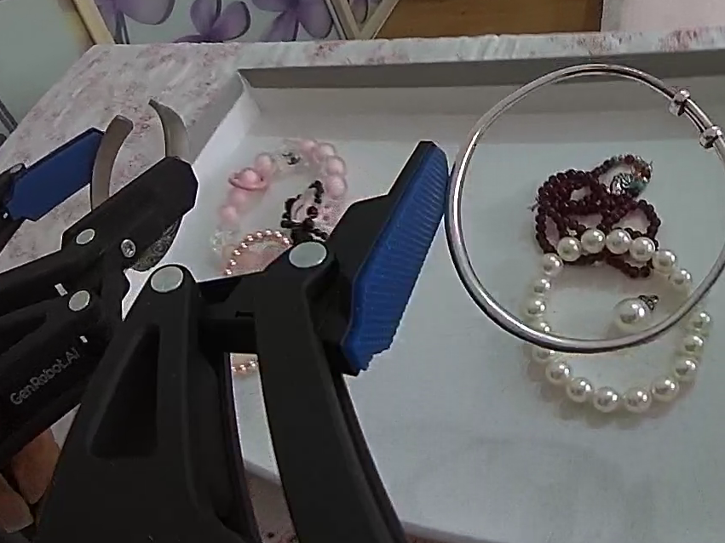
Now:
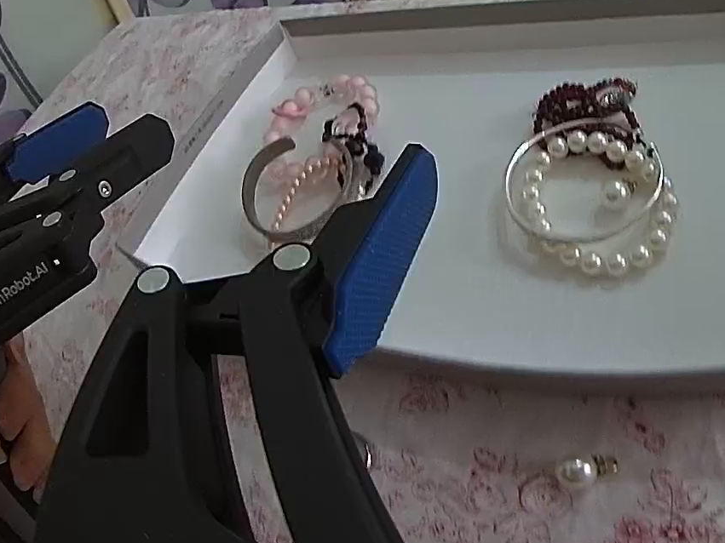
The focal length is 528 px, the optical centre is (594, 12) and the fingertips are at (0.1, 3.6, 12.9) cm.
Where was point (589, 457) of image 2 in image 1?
out of view
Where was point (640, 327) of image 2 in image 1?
[667, 481]
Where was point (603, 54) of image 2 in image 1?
[610, 118]
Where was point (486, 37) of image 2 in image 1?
[470, 97]
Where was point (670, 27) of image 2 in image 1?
[691, 88]
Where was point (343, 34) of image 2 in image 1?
[309, 88]
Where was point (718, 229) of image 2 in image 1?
out of view
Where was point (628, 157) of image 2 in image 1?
[655, 257]
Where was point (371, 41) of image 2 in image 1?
[340, 98]
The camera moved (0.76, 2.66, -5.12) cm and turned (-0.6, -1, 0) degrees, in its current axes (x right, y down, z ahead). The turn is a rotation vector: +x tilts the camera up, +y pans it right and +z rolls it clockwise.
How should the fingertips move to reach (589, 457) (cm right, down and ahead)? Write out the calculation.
Same point in image 1: out of view, so can't triangulate
Estimated depth ≈ 12.7 cm
Right of the camera ≈ -0.2 cm
Down from the camera ≈ 14.7 cm
Offset = (right, down, depth) - fingertips = (-0.2, 14.7, 12.7) - (0.1, 3.6, 12.9) = (-0.3, 11.1, -0.2) cm
Is that point where the fingertips would close? no
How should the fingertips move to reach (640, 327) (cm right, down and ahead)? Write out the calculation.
Same point in image 1: (667, 481)
Lens distortion: too large to triangulate
Estimated depth ≈ 16.8 cm
Right of the camera ≈ 1.7 cm
Down from the camera ≈ 11.6 cm
Offset = (right, down, depth) - fingertips = (1.7, 11.6, 16.8) - (0.1, 3.6, 12.9) = (1.6, 8.0, 3.9) cm
Is that point where the fingertips would close? no
